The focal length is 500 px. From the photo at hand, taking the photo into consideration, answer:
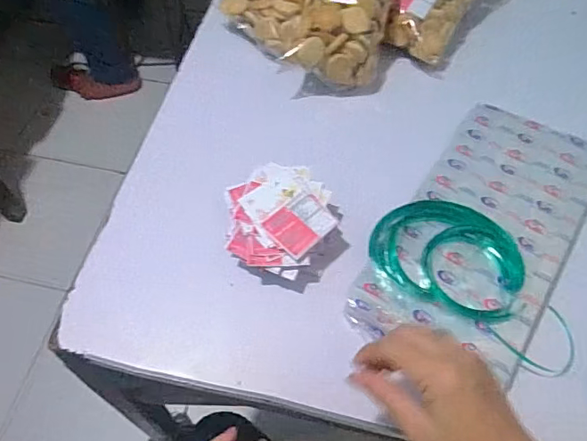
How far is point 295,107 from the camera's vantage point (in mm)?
641

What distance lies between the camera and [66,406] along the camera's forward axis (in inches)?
43.43

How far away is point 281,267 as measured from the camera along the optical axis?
1.556ft

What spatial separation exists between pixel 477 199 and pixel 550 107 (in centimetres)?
21.3

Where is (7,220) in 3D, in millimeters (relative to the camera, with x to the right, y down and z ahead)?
(-856, 0, 1463)

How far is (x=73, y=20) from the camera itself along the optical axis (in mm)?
1607

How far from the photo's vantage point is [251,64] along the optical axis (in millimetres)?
665

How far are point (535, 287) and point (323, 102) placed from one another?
13.06 inches

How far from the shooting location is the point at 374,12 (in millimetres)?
607

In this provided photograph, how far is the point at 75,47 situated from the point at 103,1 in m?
0.21

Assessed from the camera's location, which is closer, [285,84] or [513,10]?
[285,84]

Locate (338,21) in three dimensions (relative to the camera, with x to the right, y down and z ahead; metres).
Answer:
(0.053, -0.236, 0.591)

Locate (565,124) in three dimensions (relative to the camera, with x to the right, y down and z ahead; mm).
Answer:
(336, -119, 624)

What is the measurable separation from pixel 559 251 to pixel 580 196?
0.08 meters

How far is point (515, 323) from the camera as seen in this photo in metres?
0.46

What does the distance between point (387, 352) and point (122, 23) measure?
158.3cm

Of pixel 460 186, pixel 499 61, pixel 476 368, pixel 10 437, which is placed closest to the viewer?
pixel 476 368

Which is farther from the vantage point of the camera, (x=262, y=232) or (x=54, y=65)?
(x=54, y=65)

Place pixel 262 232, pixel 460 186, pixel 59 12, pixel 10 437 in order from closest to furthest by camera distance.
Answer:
pixel 262 232
pixel 460 186
pixel 10 437
pixel 59 12

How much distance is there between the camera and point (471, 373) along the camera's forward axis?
33.0 cm

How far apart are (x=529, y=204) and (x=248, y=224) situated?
29.3cm

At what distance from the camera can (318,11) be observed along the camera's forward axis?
1.974ft

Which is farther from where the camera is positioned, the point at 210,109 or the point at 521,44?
the point at 521,44
